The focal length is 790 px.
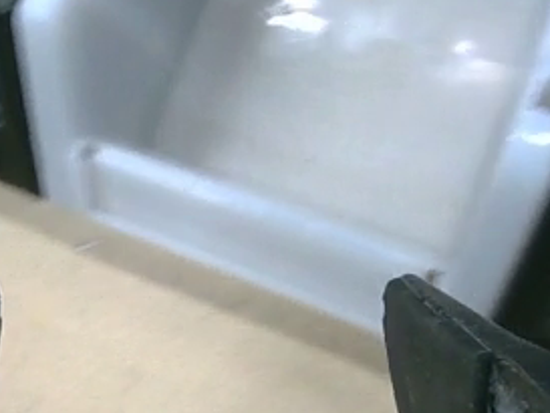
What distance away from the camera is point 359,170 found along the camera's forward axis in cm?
23.2

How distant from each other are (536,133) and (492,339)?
0.06 meters

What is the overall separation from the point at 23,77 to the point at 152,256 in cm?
7.6

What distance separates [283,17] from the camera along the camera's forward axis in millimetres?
242

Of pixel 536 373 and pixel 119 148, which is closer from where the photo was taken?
pixel 536 373

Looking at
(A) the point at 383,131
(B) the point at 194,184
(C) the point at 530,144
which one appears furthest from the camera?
(A) the point at 383,131

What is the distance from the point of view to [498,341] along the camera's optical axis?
0.11 metres

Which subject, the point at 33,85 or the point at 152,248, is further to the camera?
the point at 152,248

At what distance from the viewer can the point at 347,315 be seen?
201mm

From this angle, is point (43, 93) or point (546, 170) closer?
point (546, 170)

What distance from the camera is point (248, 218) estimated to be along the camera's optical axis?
0.642ft

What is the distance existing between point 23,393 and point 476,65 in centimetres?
17.0

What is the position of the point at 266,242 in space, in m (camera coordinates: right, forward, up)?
(-0.002, 0.198, -0.009)

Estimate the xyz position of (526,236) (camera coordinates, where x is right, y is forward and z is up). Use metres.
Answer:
(0.049, 0.162, -0.006)

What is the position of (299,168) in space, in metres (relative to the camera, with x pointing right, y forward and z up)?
(0.007, 0.235, 0.011)

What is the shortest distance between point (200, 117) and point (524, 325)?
0.11m

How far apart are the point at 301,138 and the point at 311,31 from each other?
0.03 metres

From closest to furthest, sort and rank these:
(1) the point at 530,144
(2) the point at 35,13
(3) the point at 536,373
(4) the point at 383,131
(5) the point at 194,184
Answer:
(3) the point at 536,373, (1) the point at 530,144, (2) the point at 35,13, (5) the point at 194,184, (4) the point at 383,131

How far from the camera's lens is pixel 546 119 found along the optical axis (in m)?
0.15

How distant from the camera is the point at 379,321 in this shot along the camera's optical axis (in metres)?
0.20

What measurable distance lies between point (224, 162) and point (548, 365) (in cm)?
14.9

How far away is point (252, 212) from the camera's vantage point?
19.4 centimetres

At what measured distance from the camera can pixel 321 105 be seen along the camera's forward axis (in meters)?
0.24
